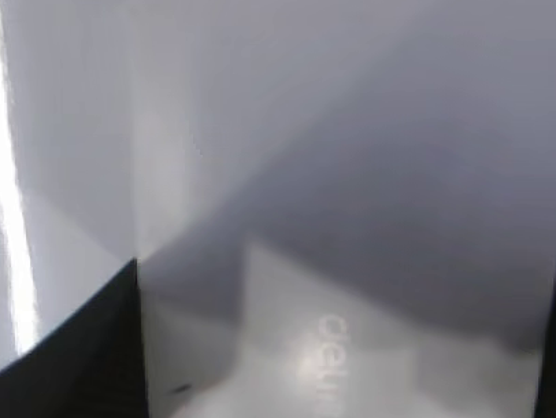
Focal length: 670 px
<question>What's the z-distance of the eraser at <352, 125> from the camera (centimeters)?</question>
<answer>8.7 centimeters</answer>
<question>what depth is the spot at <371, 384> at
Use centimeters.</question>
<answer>9.9 centimeters</answer>
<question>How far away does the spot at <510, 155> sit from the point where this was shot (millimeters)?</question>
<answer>86 millimeters</answer>
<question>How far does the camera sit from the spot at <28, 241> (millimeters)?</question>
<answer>162 millimeters</answer>
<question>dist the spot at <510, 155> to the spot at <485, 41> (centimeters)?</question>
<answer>1.5 centimeters</answer>
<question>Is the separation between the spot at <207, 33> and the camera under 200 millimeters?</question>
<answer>Yes</answer>
